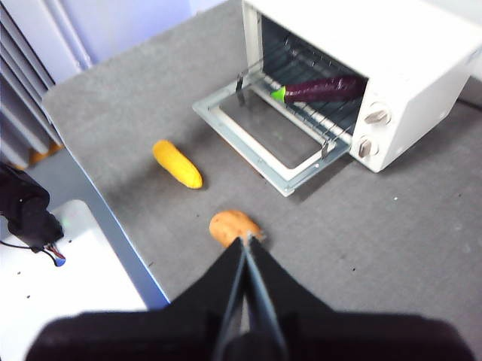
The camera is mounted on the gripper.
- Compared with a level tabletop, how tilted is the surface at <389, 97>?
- About 89°.
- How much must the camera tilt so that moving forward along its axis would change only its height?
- About 33°.
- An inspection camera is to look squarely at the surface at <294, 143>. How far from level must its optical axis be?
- About 89°.
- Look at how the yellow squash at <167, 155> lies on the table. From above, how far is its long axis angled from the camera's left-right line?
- About 49°.
